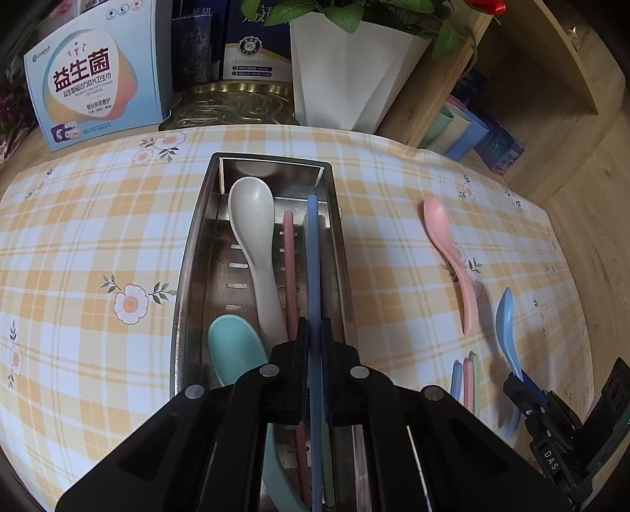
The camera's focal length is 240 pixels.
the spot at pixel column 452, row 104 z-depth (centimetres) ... 34
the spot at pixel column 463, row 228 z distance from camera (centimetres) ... 26
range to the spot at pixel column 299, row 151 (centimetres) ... 24
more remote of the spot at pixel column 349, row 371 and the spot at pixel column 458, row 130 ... spot at pixel column 458, row 130
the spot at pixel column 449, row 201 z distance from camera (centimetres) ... 28
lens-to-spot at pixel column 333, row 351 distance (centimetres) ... 9
